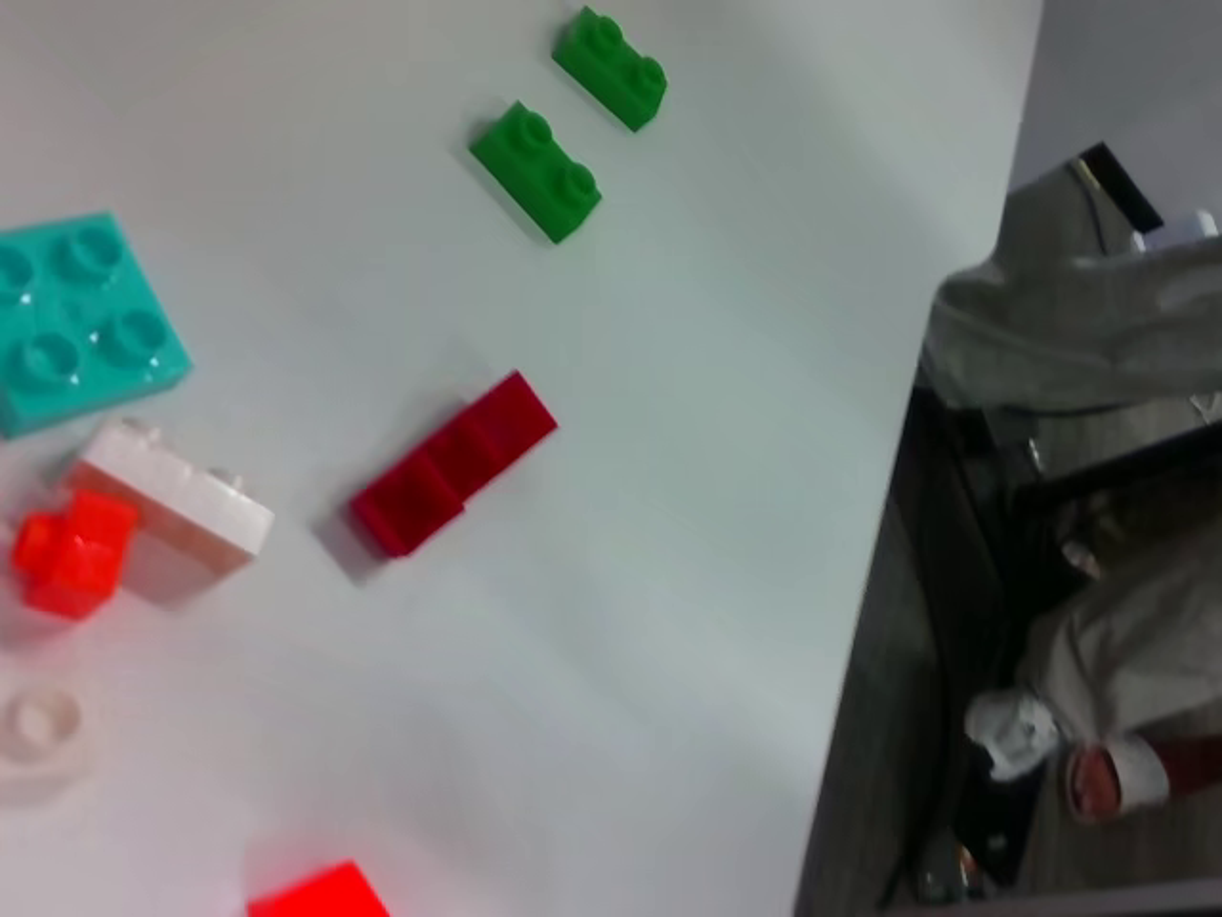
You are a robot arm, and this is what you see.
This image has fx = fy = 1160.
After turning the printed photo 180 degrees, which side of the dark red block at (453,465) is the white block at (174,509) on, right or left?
right

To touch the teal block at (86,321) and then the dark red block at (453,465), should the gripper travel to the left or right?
right

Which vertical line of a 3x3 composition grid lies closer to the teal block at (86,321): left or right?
left

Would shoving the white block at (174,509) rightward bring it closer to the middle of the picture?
yes

